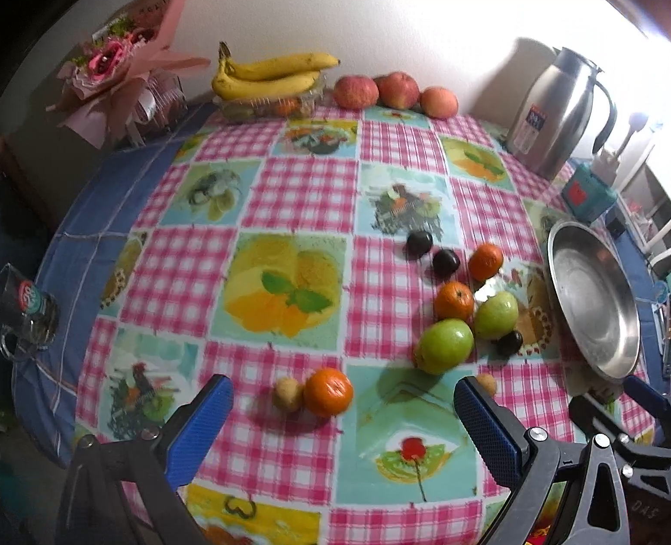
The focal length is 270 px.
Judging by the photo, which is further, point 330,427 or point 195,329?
point 195,329

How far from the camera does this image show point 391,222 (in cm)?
28.0

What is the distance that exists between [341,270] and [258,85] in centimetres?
34.9

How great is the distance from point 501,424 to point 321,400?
117 mm

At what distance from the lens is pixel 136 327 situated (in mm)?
191

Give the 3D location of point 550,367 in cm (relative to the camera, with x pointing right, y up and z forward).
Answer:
(22.6, -9.2, 19.8)

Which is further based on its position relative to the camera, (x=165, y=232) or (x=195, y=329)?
(x=165, y=232)

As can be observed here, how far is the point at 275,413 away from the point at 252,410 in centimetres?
1.8

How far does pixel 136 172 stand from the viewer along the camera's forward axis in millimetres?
306

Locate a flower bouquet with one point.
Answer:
[116, 76]

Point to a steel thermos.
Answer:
[553,110]

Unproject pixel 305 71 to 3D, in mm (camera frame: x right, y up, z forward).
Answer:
(-53, 349, 361)

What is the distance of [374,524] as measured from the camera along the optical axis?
0.417 feet

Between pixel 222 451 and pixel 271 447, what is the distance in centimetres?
3.8

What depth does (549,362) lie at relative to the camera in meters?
0.200

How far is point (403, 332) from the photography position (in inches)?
8.54

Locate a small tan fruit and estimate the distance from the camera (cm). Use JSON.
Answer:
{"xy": [287, 394], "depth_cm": 16.4}

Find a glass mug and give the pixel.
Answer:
(27, 309)

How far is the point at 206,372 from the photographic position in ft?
0.596

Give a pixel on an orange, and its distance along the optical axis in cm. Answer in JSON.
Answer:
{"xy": [328, 391], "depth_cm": 15.7}

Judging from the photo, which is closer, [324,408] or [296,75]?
[324,408]

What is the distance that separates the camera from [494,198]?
31.6cm
